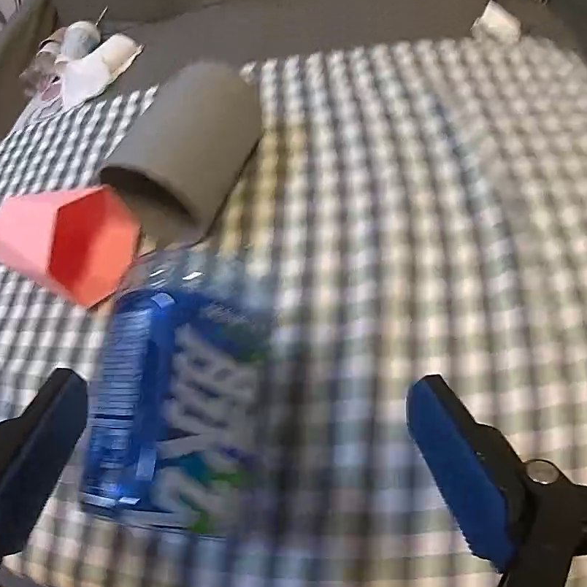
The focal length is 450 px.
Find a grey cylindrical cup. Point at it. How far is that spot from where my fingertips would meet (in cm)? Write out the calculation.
Where the fingertips would meet: at (253, 377), depth ≈ 12.9 cm
Grey cylindrical cup: at (174, 169), depth ≈ 22.1 cm
Forward = object depth - fingertip depth = 22.1 - 12.9 = 9.2 cm
Right of the fingertips ≈ -3.9 cm
Down from the fingertips ≈ -7.9 cm
Distance = sqrt(forward^2 + right^2 + down^2) = sqrt(9.2^2 + (-3.9)^2 + (-7.9)^2) = 12.7 cm
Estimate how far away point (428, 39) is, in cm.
65.5
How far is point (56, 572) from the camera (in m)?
0.168
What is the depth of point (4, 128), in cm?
86.9
